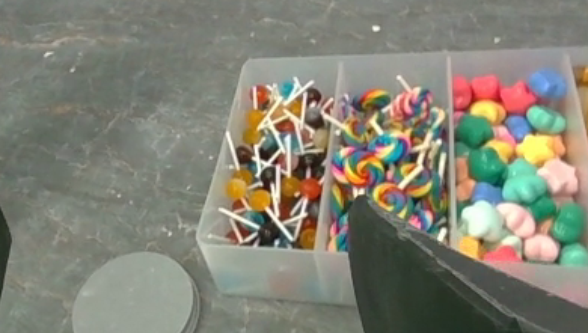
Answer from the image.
Determine the distance from the surface at x=460, y=131 to the surface at x=165, y=196.

213 mm.

the depth at the surface at x=26, y=299?

438 mm.

Need the farther of the surface at x=468, y=74 and the surface at x=267, y=324 from the camera.

The surface at x=468, y=74.

Find the distance between the surface at x=165, y=196 and the camera.

487 mm.

I want to know how far the surface at x=481, y=82 is from the camera.

471 mm.

